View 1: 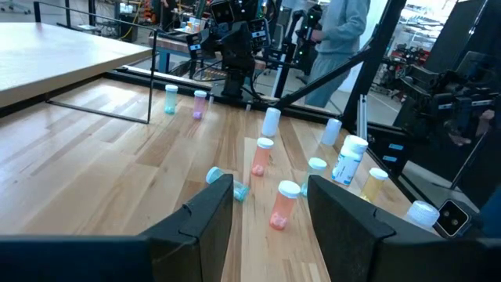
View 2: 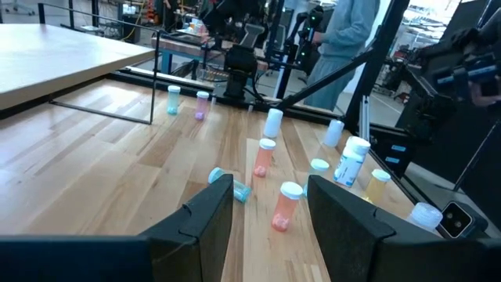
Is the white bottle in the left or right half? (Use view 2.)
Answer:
right
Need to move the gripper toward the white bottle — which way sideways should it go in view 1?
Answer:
right
